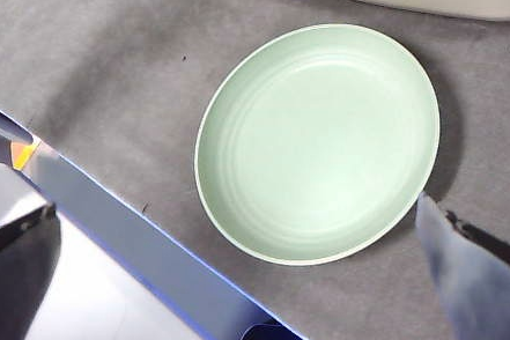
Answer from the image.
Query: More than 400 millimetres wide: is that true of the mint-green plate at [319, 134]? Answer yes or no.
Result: No
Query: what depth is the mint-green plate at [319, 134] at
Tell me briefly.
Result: From where the picture was taken, the mint-green plate at [319, 134] is about 41.5 centimetres away.
